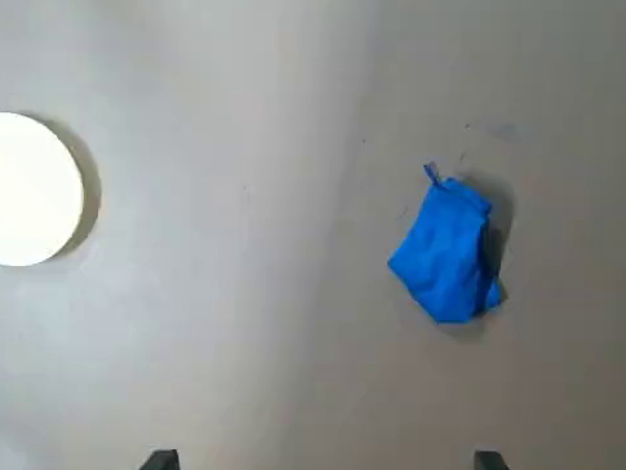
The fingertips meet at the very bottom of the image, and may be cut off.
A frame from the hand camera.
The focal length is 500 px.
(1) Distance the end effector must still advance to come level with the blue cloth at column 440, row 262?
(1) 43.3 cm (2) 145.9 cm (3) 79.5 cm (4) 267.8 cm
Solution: 1
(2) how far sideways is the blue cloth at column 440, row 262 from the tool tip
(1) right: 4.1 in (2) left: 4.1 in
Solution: 1
